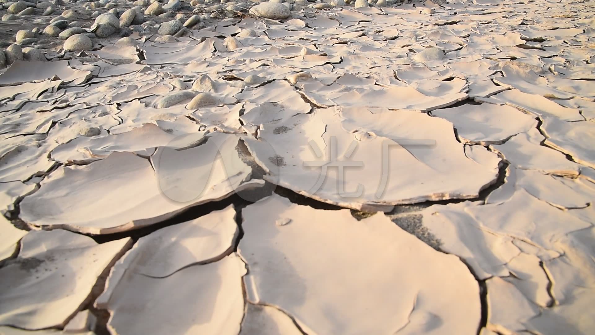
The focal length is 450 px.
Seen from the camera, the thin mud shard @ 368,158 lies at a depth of 51cm.
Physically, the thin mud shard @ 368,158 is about 28cm in length.
